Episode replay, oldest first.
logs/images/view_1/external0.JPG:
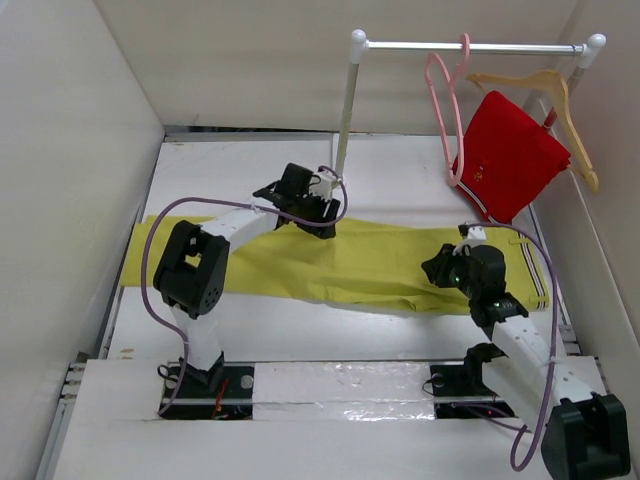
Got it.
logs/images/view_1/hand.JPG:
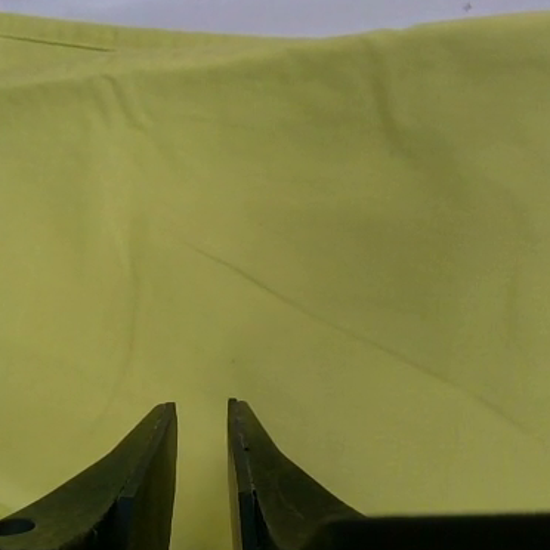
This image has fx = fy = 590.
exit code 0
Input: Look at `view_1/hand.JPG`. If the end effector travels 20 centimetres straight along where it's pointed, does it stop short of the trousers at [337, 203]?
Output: No.
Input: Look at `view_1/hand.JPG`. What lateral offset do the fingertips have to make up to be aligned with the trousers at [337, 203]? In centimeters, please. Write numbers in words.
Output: Right: four centimetres.
